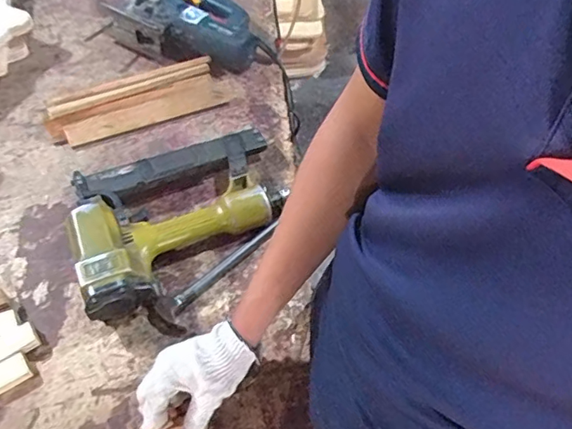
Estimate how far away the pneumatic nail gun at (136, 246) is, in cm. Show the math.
Endpoints: (69, 218), (278, 218)
True size ≈ 28.3 cm
Size in the image = 278 − 69 = 209 px
Focal length ≈ 510 px
Depth = focal length × true size / size in the image = 510 × 28.3 / 209 = 69.1 cm
